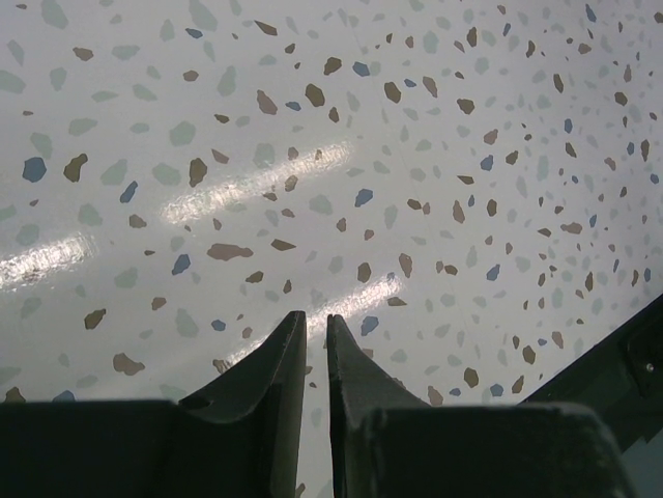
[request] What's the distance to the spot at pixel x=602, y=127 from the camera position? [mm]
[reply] About 440 mm
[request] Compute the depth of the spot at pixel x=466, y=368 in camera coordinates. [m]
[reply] About 0.357 m
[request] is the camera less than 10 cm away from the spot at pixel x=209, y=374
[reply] No
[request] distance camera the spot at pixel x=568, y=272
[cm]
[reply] About 40.9 cm
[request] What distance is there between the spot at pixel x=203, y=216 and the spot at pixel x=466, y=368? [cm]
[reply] About 25.6 cm
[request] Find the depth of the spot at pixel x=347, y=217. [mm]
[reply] About 322 mm
